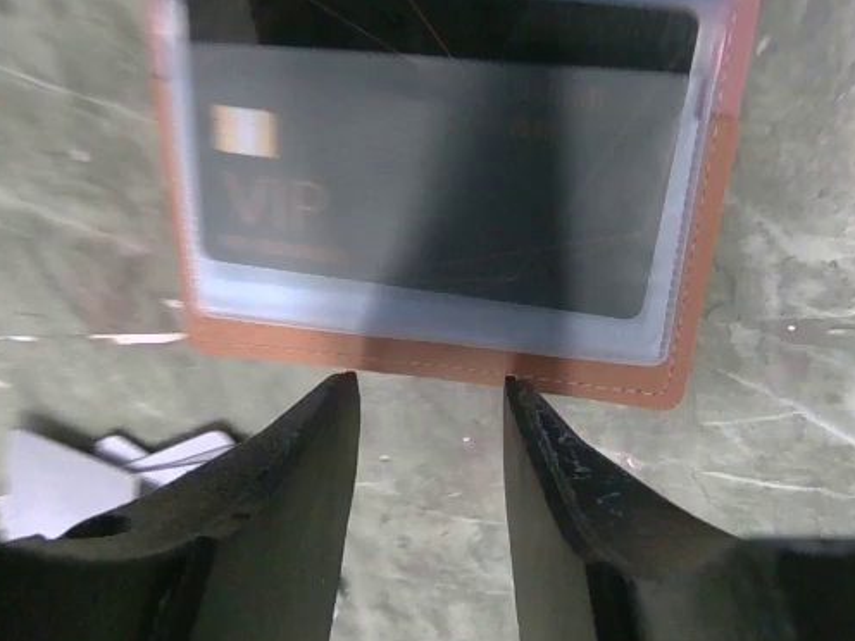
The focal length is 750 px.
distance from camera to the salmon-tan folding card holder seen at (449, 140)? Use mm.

130

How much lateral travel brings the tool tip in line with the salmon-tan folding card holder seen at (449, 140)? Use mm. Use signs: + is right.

+4

